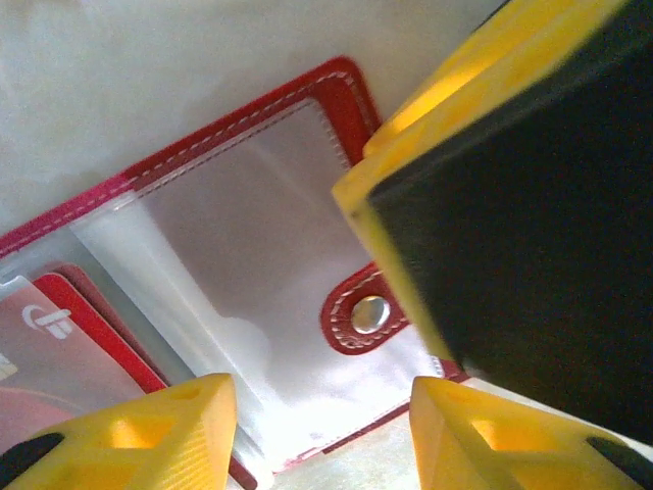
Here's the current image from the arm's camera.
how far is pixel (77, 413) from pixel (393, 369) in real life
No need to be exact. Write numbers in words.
Nine centimetres
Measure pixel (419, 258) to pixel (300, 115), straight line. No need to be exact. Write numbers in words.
Six centimetres
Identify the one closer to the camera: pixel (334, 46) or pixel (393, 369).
Pixel (334, 46)
